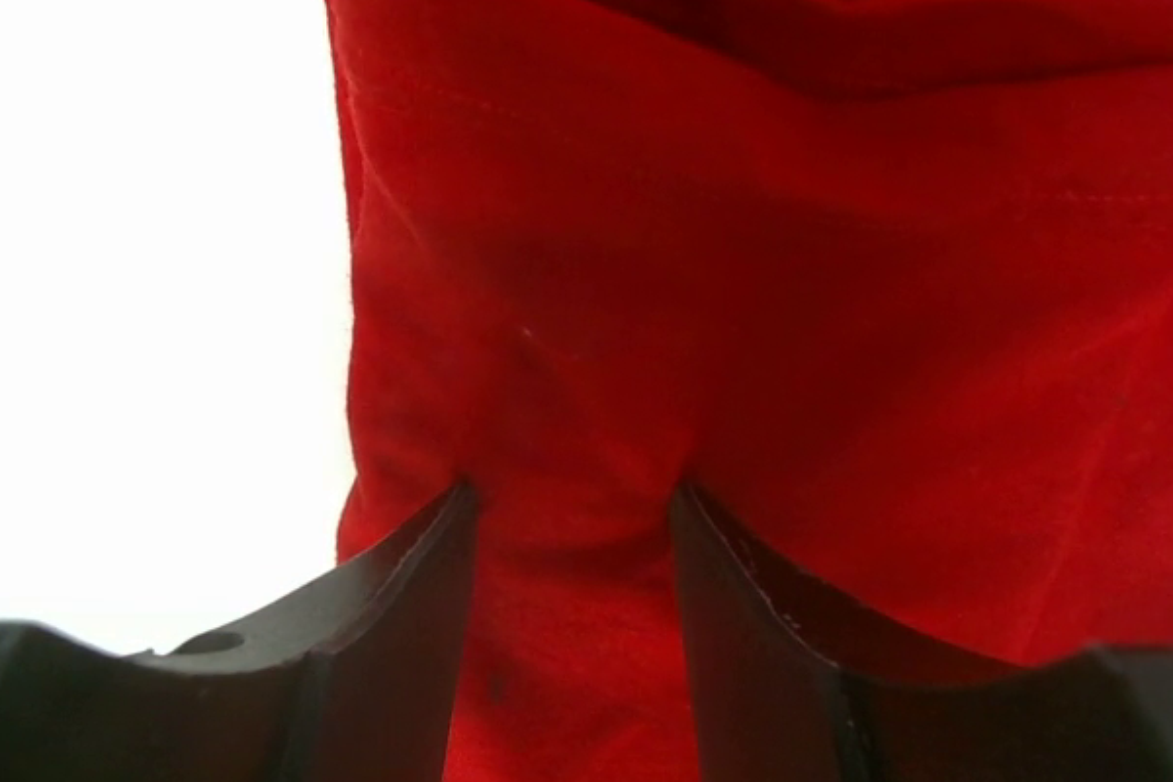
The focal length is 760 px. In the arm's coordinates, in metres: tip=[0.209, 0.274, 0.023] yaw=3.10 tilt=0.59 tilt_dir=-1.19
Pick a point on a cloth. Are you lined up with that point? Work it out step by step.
Cloth: at (810, 227)
Going straight down, the gripper lands at: (576, 483)
Gap right in the picture ≈ 0.040 m
Gap up in the picture ≈ 0.053 m
Picture right, in the arm's axes = (cos(yaw), sin(yaw)) = (cos(3.10), sin(3.10)) = (-0.999, 0.042)
Picture up, in the arm's axes = (-sin(yaw), cos(yaw)) = (-0.042, -0.999)
Move = gap right · picture right + gap up · picture up = 0.040 · (-0.999, 0.042) + 0.053 · (-0.042, -0.999) = (-0.042, -0.051) m
Goal = tip + move = (0.209, 0.274) + (-0.042, -0.051) = (0.167, 0.223) m
Length of the move = √((-0.042)² + (-0.051)²) = 0.066 m
Lined up (within 0.02 m)? 0.066 ≥ 0.02, so no
